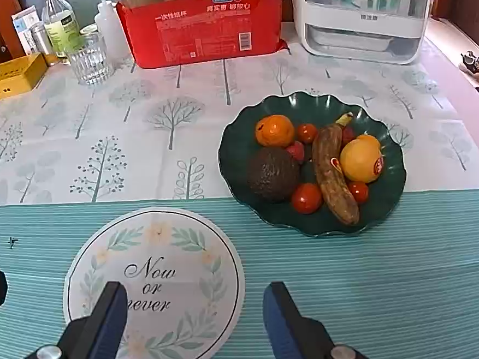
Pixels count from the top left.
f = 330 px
How wide is the avocado, so I know how far to open the claw? Answer in a sentence. -> The width of the avocado is 58 millimeters.
What's the distance from my viewpoint to the dark green scalloped plate? Answer in a sentence. -> The dark green scalloped plate appears at a camera distance of 460 millimeters.
How far is the sticker at pixel x=176, y=264 from where the picture was taken? Answer in a sentence. -> The range from the camera to the sticker at pixel x=176, y=264 is 364 millimeters.
